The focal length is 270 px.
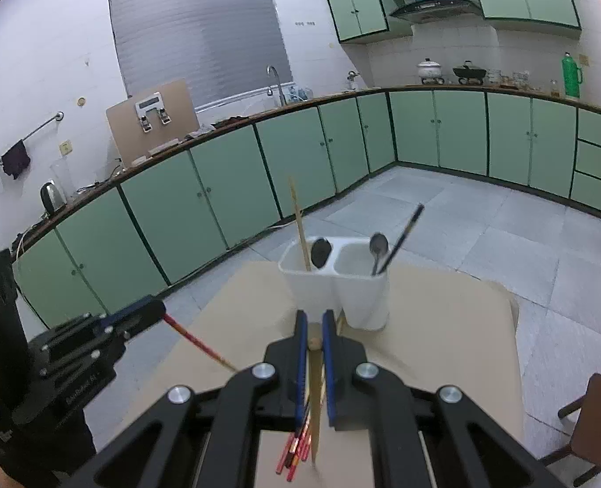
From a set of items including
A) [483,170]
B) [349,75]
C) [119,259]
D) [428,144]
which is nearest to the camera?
[119,259]

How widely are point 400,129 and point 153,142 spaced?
2065mm

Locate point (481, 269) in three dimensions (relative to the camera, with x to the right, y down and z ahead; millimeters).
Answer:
(865, 115, 1076)

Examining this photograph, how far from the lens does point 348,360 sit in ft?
0.279

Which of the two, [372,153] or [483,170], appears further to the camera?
[372,153]

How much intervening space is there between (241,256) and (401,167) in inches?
69.13

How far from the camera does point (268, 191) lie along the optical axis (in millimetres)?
1759

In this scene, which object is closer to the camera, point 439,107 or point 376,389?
point 376,389

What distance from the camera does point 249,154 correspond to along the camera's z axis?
1594mm

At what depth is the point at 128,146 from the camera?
1.317 m

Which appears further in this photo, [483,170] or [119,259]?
[483,170]

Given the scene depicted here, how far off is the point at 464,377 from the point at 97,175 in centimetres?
213.9

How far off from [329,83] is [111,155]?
208.0 centimetres

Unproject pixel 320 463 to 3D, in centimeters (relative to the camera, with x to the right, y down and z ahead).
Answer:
(1.9, 25.8, 23.9)

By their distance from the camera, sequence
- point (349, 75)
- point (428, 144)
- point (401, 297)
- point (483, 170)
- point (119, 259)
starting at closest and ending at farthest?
1. point (401, 297)
2. point (119, 259)
3. point (483, 170)
4. point (428, 144)
5. point (349, 75)

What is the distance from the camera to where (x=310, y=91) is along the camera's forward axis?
7.288 ft

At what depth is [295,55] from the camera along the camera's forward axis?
6.785 ft

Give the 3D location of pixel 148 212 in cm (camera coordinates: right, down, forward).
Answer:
(-85.3, -18.1, 133.2)

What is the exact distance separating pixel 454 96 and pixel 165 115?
81.71 inches

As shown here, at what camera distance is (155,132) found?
4.554ft

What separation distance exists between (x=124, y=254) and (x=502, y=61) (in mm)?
3191

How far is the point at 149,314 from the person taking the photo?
6.62 inches

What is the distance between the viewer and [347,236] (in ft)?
5.271
